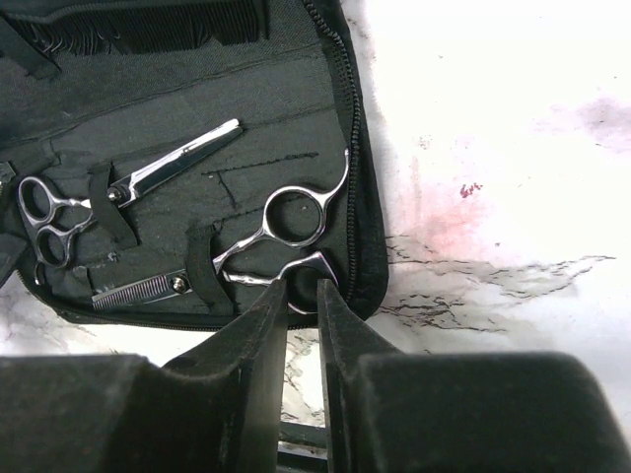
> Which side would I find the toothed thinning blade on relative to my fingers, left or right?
left
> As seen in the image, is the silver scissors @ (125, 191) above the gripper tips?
yes
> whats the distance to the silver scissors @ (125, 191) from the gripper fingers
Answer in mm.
96
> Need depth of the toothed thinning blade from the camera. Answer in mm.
188
